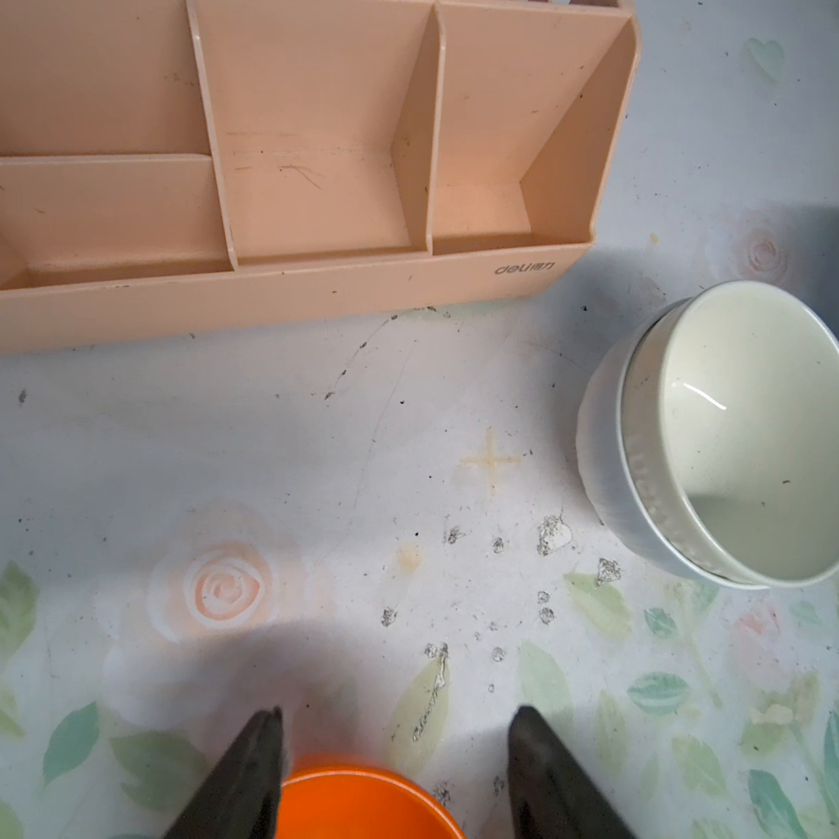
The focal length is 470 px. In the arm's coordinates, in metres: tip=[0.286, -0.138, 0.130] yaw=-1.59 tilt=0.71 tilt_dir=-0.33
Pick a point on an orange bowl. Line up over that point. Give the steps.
Orange bowl: pixel (337, 802)
Spot straight below the gripper: (330, 618)
Offset right in the image ≈ 0.000 m
Offset up in the image ≈ -0.052 m
Image right, in the arm's axes = (cos(yaw), sin(yaw)) = (cos(-1.59), sin(-1.59)) = (-0.019, -1.000)
Image up, in the arm's axes = (-sin(yaw), cos(yaw)) = (1.000, -0.019)
Move = offset right × image right + offset up × image up = 0.000 × (-0.019, -1.000) + (-0.052) × (1.000, -0.019) = (-0.052, 0.001) m
Target = tip + move = (0.286, -0.138) + (-0.052, 0.001) = (0.234, -0.137) m
Distance to move = √((-0.052)² + 0.001²) = 0.052 m
Lined up already (within 0.02 m)? 0.052 ≥ 0.02, so no
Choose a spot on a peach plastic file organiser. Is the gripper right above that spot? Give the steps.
Peach plastic file organiser: pixel (25, 176)
Spot straight below the gripper: (330, 618)
Offset right in the image ≈ -0.107 m
Offset up in the image ≈ 0.136 m
Image right, in the arm's axes = (cos(yaw), sin(yaw)) = (cos(-1.59), sin(-1.59)) = (-0.019, -1.000)
Image up, in the arm's axes = (-sin(yaw), cos(yaw)) = (1.000, -0.019)
Move = offset right × image right + offset up × image up = -0.107 × (-0.019, -1.000) + 0.136 × (1.000, -0.019) = (0.138, 0.104) m
Target = tip + move = (0.286, -0.138) + (0.138, 0.104) = (0.424, -0.034) m
Distance to move = √(0.138² + 0.104²) = 0.173 m
Lined up (within 0.02 m)? 0.173 ≥ 0.02, so no
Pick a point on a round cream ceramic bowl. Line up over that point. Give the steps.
Round cream ceramic bowl: pixel (742, 417)
Spot straight below the gripper: (330, 618)
Offset right in the image ≈ 0.187 m
Offset up in the image ≈ 0.085 m
Image right, in the arm's axes = (cos(yaw), sin(yaw)) = (cos(-1.59), sin(-1.59)) = (-0.019, -1.000)
Image up, in the arm's axes = (-sin(yaw), cos(yaw)) = (1.000, -0.019)
Move = offset right × image right + offset up × image up = 0.187 × (-0.019, -1.000) + 0.085 × (1.000, -0.019) = (0.081, -0.189) m
Target = tip + move = (0.286, -0.138) + (0.081, -0.189) = (0.367, -0.327) m
Distance to move = √(0.081² + (-0.189)²) = 0.206 m
Lined up already (within 0.02 m)? 0.206 ≥ 0.02, so no
